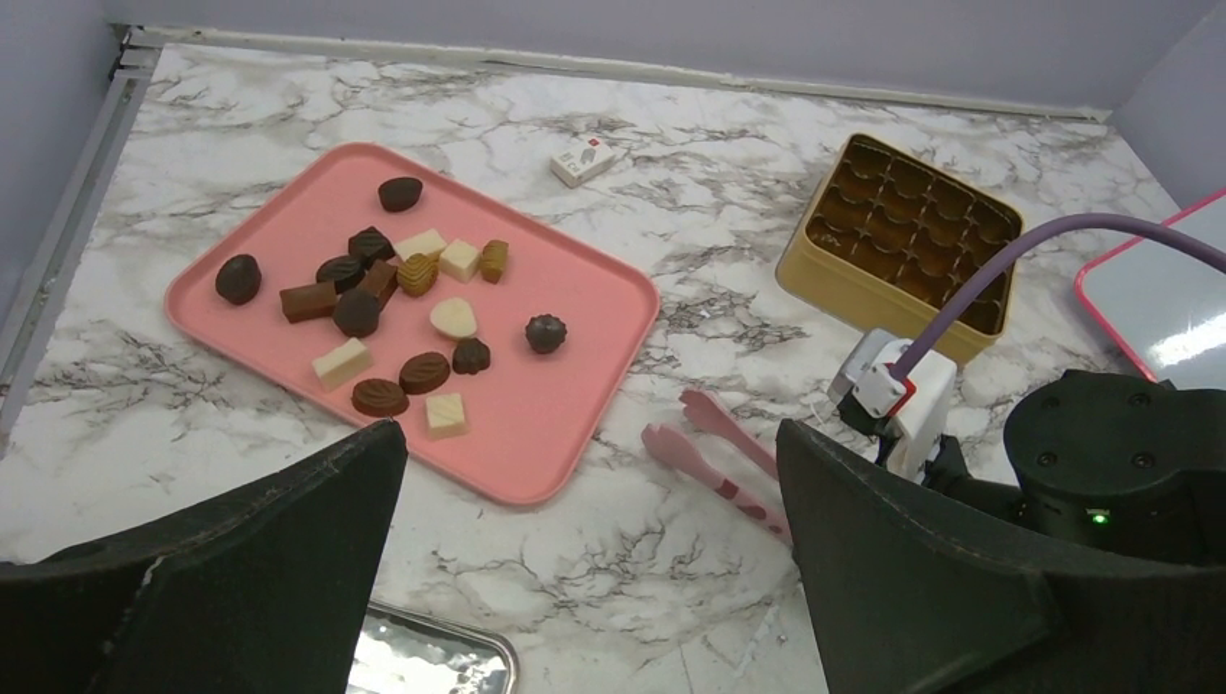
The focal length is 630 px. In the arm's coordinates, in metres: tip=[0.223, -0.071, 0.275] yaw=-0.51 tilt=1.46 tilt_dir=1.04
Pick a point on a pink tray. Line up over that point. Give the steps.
Pink tray: pixel (538, 398)
Going straight down, the gripper lands at: (518, 634)
Gap right in the image ≈ 0.001 m
Gap up in the image ≈ 0.156 m
Image right, in the arm's axes = (cos(yaw), sin(yaw)) = (cos(-0.51), sin(-0.51)) = (0.873, -0.488)
Image up, in the arm's axes = (-sin(yaw), cos(yaw)) = (0.488, 0.873)
Move = gap right · image right + gap up · image up = 0.001 · (0.873, -0.488) + 0.156 · (0.488, 0.873) = (0.077, 0.136) m
Target = tip + move = (0.223, -0.071) + (0.077, 0.136) = (0.300, 0.065) m
Distance to move = √(0.077² + 0.136²) = 0.156 m
Lined up before moving (within 0.02 m)? 0.156 ≥ 0.02, so no
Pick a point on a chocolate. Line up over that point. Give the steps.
Chocolate: pixel (240, 278)
Going straight down, the gripper lands at: (518, 634)
Gap right in the image ≈ -0.212 m
Gap up in the image ≈ 0.218 m
Image right, in the arm's axes = (cos(yaw), sin(yaw)) = (cos(-0.51), sin(-0.51)) = (0.873, -0.488)
Image up, in the arm's axes = (-sin(yaw), cos(yaw)) = (0.488, 0.873)
Move = gap right · image right + gap up · image up = -0.212 · (0.873, -0.488) + 0.218 · (0.488, 0.873) = (-0.079, 0.294) m
Target = tip + move = (0.223, -0.071) + (-0.079, 0.294) = (0.144, 0.223) m
Distance to move = √((-0.079)² + 0.294²) = 0.304 m
Lined up before moving (within 0.02 m)? 0.304 ≥ 0.02, so no
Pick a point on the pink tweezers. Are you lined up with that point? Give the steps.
Pink tweezers: pixel (665, 441)
Going straight down, the gripper lands at: (518, 634)
Gap right in the image ≈ 0.091 m
Gap up in the image ≈ 0.126 m
Image right, in the arm's axes = (cos(yaw), sin(yaw)) = (cos(-0.51), sin(-0.51)) = (0.873, -0.488)
Image up, in the arm's axes = (-sin(yaw), cos(yaw)) = (0.488, 0.873)
Move = gap right · image right + gap up · image up = 0.091 · (0.873, -0.488) + 0.126 · (0.488, 0.873) = (0.141, 0.066) m
Target = tip + move = (0.223, -0.071) + (0.141, 0.066) = (0.364, -0.005) m
Distance to move = √(0.141² + 0.066²) = 0.156 m
Lined up (within 0.02 m)? 0.156 ≥ 0.02, so no
